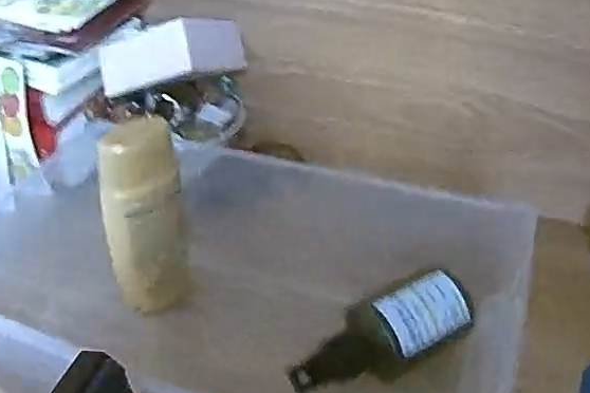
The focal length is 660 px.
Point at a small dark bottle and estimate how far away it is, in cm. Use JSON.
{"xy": [422, 313], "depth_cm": 30.0}
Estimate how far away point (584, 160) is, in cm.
41.4
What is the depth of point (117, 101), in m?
0.410
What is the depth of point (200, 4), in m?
0.439
